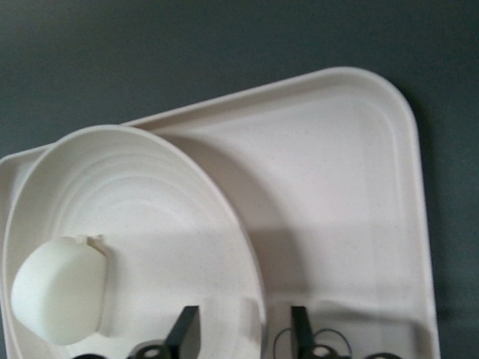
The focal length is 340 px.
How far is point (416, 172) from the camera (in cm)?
14.2
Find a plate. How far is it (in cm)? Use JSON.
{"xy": [112, 183], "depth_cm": 21.2}
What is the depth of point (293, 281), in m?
0.172
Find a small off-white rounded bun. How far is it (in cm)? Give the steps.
Position in the image: (58, 285)
Endpoints: (52, 343), (63, 237)
Size in pixels = sqrt((63 - 52)^2 + (343 - 237)^2) = 107 px
Actual size ≈ 6.2 cm
Depth = focal length * actual size / size in pixels = 340 * 6.2 / 107 = 19.7 cm
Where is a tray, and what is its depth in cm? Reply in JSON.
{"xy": [312, 154], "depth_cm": 16.4}
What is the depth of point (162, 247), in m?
0.202
